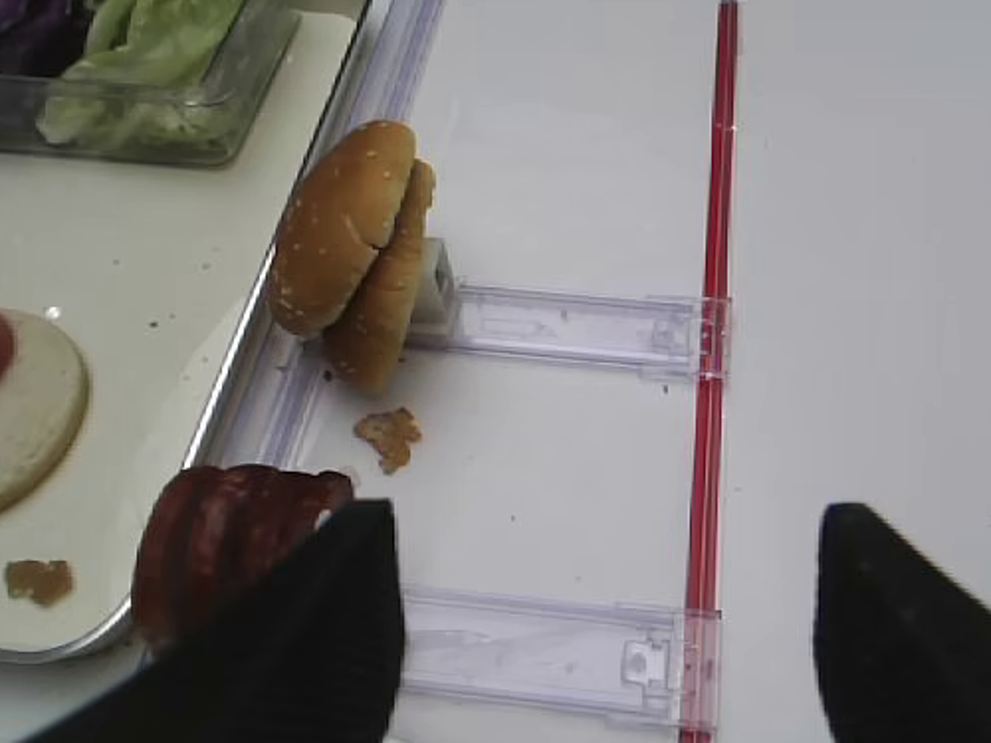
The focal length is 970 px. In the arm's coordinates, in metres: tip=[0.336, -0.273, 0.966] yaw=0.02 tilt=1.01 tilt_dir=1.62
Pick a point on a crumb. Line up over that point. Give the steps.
Crumb: pixel (387, 436)
Spot straight below the gripper: below the picture
Offset right in the picture ≈ -0.092 m
Offset up in the picture ≈ 0.136 m
Picture right, in the arm's axes = (cos(yaw), sin(yaw)) = (cos(0.02), sin(0.02)) = (1.000, 0.020)
Picture up, in the arm's axes = (-sin(yaw), cos(yaw)) = (-0.020, 1.000)
Move = offset right × picture right + offset up × picture up = -0.092 × (1.000, 0.020) + 0.136 × (-0.020, 1.000) = (-0.095, 0.134) m
Target = tip + move = (0.336, -0.273) + (-0.095, 0.134) = (0.241, -0.139) m
Distance to move = √((-0.095)² + 0.134²) = 0.164 m
Lined up before the move (within 0.02 m)? 0.164 ≥ 0.02, so no
